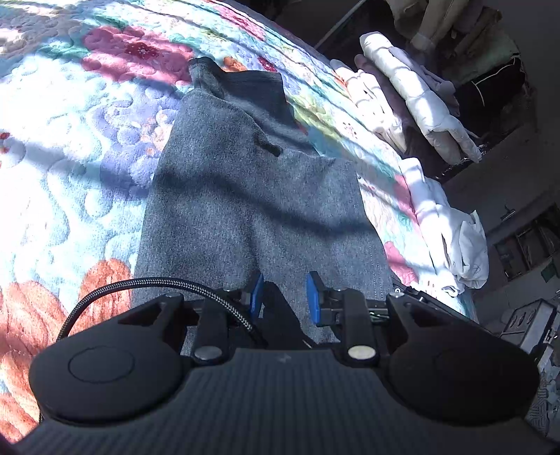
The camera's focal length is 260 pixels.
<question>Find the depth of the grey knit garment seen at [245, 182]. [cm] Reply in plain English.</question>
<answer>That's 19.9 centimetres.</answer>
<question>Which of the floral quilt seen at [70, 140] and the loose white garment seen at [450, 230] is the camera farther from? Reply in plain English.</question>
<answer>The loose white garment is deeper.</answer>
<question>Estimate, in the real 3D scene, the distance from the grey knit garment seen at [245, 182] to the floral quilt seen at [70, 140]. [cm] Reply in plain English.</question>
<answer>About 14.5 centimetres apart.</answer>
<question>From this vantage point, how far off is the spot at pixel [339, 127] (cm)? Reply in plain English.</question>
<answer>Approximately 48.4 centimetres.</answer>
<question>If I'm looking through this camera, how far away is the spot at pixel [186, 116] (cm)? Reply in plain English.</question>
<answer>I'd say 18.9 centimetres.</answer>
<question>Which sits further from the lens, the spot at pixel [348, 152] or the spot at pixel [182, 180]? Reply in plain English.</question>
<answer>The spot at pixel [348, 152] sits farther back.</answer>
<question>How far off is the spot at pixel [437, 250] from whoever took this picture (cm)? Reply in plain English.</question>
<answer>I'd say 46.0 centimetres.</answer>
